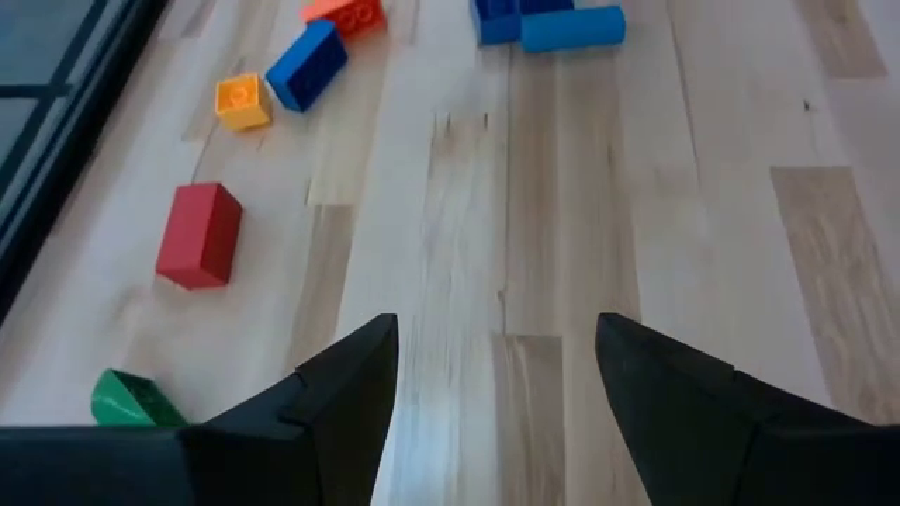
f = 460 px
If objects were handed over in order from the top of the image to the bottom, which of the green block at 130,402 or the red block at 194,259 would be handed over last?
the green block
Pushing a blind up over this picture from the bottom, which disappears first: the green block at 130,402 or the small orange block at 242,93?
the green block
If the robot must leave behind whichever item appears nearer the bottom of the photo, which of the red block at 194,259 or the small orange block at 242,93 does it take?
the small orange block
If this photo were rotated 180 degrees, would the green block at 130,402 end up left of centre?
no
